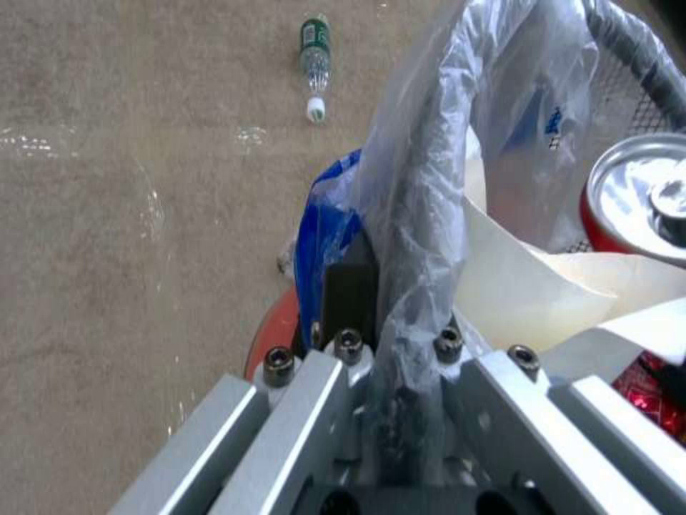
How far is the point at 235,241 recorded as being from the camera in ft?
1.693

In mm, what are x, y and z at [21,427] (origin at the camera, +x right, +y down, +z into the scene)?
(-328, 132, 356)

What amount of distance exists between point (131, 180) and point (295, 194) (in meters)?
0.238

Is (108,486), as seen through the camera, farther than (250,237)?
No

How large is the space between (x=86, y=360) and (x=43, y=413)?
51mm

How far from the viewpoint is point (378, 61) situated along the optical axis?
2.598 ft

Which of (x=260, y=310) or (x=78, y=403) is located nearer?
(x=78, y=403)

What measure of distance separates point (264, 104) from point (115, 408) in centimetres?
41.9

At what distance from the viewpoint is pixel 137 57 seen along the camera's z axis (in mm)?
553

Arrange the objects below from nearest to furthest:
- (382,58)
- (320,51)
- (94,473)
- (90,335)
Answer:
(94,473) → (90,335) → (320,51) → (382,58)

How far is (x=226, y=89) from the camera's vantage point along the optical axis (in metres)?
0.600

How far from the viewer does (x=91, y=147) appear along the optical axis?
0.479 m

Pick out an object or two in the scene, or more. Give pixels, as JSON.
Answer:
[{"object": "plastic liner", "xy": [458, 129]}]

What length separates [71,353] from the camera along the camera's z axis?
1.286 feet

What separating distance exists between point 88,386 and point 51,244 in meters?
0.141

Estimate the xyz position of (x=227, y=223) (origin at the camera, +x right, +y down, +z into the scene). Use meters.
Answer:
(-0.171, -0.035, 0.521)

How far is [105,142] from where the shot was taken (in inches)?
19.26

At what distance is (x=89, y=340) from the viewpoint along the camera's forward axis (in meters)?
0.404
